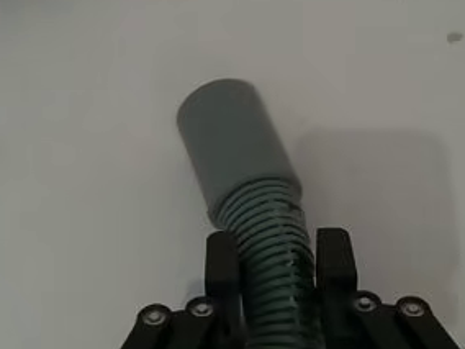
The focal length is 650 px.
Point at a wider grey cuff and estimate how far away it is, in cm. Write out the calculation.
Location: (233, 140)
Edge pixels: (192, 164), (275, 129)
Size in pixels = √((275 − 192)² + (164 − 129)²) = 90 px
Actual size ≈ 2.7 cm
Depth = focal length × actual size ÷ size in pixels = 650 × 2.7 ÷ 90 = 19.5 cm
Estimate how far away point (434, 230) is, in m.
0.190
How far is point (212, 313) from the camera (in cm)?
15.3
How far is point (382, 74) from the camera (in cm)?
22.0
